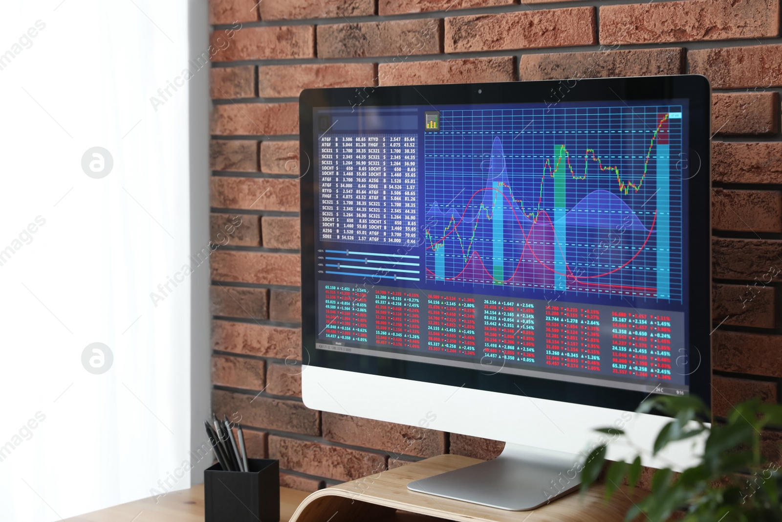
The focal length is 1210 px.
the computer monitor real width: 1.9ft
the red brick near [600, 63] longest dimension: 0.8ft
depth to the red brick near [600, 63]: 5.8ft
